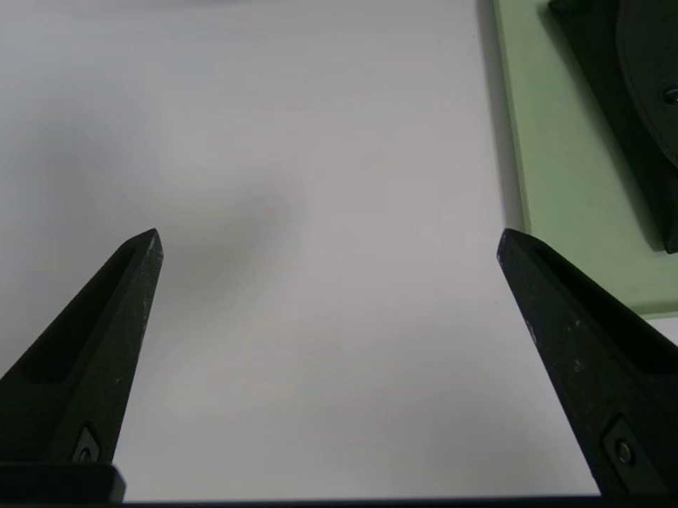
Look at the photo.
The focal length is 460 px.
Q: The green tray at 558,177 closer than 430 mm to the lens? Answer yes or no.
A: yes
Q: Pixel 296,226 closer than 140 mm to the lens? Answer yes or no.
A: no
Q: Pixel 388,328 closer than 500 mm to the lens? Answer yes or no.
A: yes
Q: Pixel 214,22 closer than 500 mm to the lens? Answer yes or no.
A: yes
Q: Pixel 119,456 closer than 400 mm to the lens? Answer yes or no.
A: yes
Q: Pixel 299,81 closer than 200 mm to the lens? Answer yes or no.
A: no
